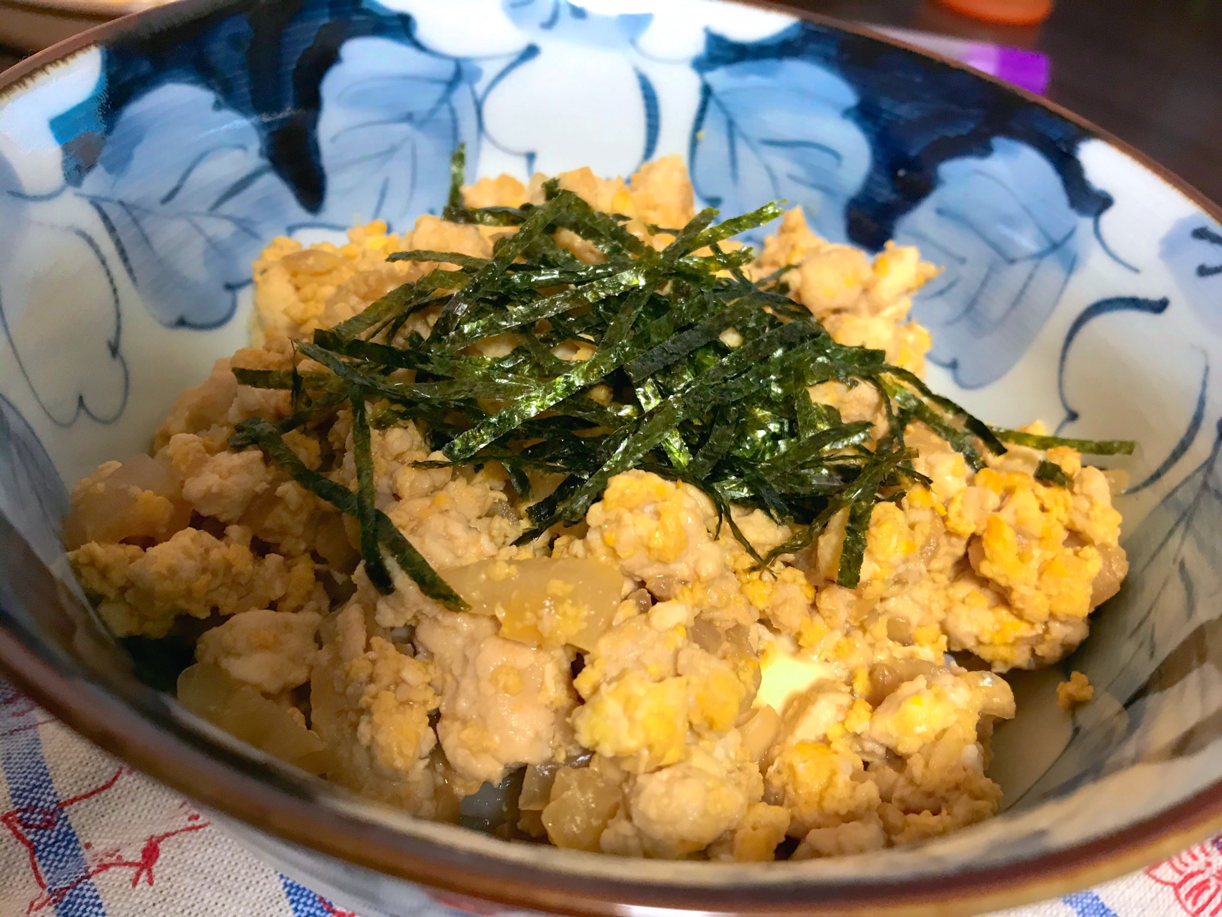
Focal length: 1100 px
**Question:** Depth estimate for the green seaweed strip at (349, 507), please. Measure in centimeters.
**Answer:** The camera is 12.1 cm from the green seaweed strip at (349, 507).

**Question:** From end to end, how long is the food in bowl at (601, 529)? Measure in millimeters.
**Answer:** 118 mm.

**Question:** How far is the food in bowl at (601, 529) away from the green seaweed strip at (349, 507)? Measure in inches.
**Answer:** roughly 1.1 in

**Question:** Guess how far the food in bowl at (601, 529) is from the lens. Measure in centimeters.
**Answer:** Roughly 11.7 cm from the viewpoint.

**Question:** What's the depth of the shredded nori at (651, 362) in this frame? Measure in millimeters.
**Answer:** I'd say 132 mm.

